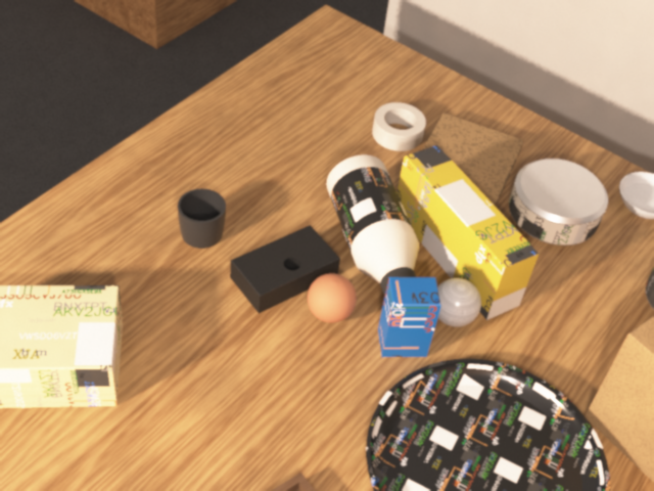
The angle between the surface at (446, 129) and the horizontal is 0 degrees.
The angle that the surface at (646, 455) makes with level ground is 90 degrees.
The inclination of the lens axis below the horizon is 47 degrees.
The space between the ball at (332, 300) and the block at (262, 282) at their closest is 0.4 inches.
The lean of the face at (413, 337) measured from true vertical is 0 degrees.
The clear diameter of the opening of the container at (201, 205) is 1.4 inches.
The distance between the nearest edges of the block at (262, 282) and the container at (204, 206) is 1.4 inches.
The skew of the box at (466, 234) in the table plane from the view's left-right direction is 59 degrees.
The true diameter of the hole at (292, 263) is 0.6 inches.
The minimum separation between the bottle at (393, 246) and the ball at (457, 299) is 0.5 inches.
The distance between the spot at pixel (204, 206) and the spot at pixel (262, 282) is 4.1 inches.
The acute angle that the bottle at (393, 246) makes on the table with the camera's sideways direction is 75 degrees.
